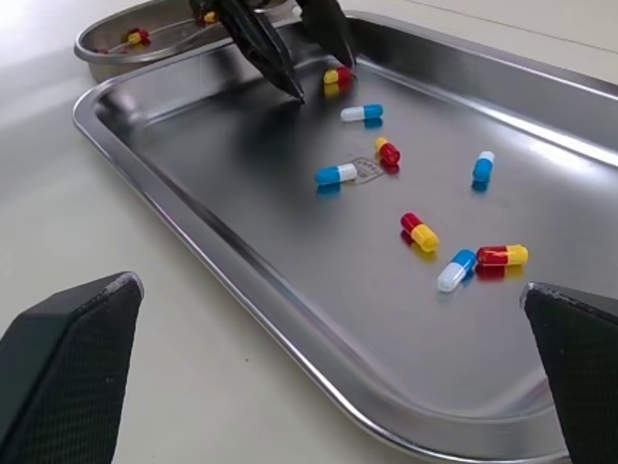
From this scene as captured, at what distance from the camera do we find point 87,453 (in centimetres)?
7.3

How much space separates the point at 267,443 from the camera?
0.167 m

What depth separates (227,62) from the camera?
0.361m

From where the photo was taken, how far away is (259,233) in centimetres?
24.7

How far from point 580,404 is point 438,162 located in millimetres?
205

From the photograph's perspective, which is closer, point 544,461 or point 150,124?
point 544,461

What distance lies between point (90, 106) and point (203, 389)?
19.2 centimetres

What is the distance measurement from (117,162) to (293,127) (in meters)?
0.106

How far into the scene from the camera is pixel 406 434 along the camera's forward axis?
0.134m

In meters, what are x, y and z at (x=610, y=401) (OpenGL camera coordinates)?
(0.042, -0.024, -0.077)

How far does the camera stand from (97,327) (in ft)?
0.256

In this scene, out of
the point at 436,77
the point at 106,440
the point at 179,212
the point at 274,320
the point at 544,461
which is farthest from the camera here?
the point at 436,77

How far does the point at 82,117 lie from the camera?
29.7 cm

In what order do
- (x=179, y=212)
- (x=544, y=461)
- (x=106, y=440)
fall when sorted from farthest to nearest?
(x=179, y=212) > (x=544, y=461) > (x=106, y=440)

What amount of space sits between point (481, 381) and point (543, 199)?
0.106 meters

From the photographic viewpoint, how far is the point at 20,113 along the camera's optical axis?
1.243ft

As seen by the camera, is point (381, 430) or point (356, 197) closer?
point (381, 430)

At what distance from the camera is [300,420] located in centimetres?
17.2

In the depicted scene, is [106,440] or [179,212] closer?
[106,440]

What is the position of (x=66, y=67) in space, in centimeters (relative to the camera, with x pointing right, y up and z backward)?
(-19.2, 13.0, -43.8)

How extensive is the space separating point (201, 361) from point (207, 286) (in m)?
0.038

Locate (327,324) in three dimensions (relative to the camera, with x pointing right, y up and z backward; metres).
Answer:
(0.006, -0.034, -0.200)

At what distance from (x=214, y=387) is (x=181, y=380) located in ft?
0.041
